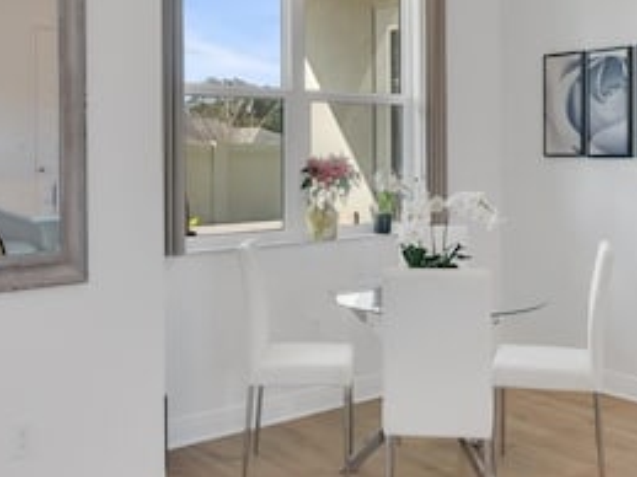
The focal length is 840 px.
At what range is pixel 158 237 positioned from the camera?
2.97 meters

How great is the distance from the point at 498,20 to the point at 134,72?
284 cm

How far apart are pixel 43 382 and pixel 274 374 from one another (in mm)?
980

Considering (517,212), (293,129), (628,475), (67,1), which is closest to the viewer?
(67,1)

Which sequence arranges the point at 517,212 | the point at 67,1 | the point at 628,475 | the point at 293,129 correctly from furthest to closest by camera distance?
the point at 517,212, the point at 293,129, the point at 628,475, the point at 67,1

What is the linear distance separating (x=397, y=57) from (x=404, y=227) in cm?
182

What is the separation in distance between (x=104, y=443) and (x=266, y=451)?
3.62 feet

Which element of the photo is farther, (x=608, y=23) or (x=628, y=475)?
(x=608, y=23)

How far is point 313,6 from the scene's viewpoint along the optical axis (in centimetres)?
429

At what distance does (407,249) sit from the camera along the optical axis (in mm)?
3266

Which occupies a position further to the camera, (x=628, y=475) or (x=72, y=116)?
(x=628, y=475)

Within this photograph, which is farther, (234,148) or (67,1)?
(234,148)

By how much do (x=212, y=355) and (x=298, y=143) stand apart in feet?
3.71

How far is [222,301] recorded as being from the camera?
4011 mm

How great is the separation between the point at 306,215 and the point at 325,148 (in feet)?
1.26

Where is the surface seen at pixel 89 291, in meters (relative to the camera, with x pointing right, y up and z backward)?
(-0.75, -0.17, -2.82)

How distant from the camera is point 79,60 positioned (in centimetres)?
271

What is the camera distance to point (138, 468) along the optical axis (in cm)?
300

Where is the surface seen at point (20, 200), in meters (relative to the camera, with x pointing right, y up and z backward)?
(-0.94, 0.13, -2.68)

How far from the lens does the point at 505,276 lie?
508cm

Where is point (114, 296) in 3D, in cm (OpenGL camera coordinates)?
(-69, -18, -288)

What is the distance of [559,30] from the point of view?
4649 mm

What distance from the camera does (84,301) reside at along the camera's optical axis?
2.82 meters
